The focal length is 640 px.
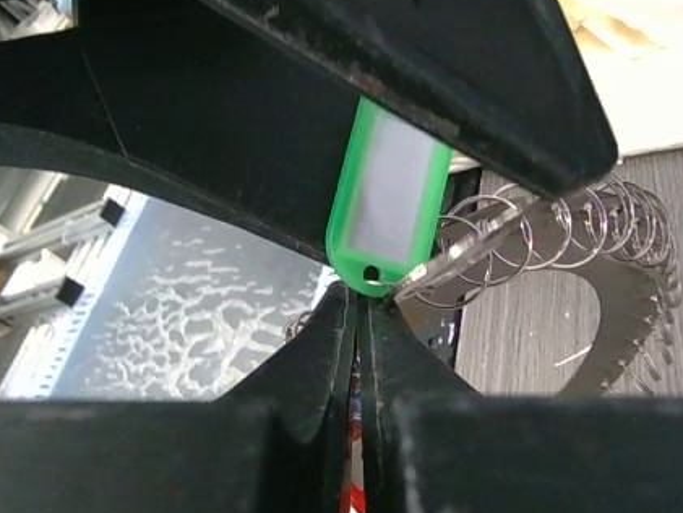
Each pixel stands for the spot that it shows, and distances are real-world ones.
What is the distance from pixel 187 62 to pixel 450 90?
0.234 ft

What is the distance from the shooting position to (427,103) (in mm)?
78

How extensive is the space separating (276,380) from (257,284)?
0.470m

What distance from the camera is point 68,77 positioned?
12.0 cm

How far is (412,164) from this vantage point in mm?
133

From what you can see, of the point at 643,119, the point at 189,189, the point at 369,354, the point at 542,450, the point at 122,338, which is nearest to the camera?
the point at 542,450

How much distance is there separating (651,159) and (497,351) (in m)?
0.151

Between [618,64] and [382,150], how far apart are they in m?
0.371

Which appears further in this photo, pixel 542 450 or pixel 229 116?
pixel 229 116

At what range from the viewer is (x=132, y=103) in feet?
0.402

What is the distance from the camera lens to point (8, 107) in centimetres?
11.5

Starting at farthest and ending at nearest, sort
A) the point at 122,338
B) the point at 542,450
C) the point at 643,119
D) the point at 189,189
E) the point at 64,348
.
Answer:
the point at 64,348 > the point at 122,338 > the point at 643,119 > the point at 189,189 > the point at 542,450

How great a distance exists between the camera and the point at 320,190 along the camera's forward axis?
0.131 m

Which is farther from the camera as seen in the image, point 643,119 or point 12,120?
point 643,119

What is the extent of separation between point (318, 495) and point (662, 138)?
38.8 centimetres

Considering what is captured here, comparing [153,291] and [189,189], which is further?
[153,291]

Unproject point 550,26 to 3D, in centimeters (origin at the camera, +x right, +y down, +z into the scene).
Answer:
(2.9, -3.2, 8.6)

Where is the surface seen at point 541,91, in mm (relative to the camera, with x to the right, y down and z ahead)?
(27, -22, 82)

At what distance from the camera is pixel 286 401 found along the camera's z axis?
0.080 m

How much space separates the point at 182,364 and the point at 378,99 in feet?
1.668

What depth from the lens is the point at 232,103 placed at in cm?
12.9

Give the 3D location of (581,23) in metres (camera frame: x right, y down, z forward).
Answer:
(0.181, -0.175, 0.461)

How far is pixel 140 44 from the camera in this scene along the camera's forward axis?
12.7cm
